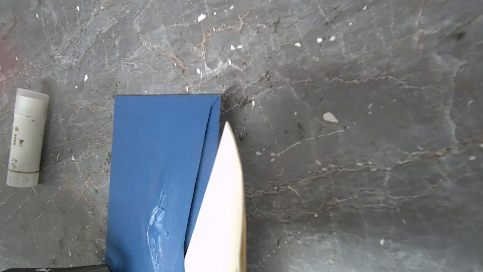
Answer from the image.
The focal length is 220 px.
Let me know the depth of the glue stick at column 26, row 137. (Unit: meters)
I'd estimate 0.234 meters.
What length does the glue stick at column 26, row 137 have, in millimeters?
Best guess, 96 millimeters.
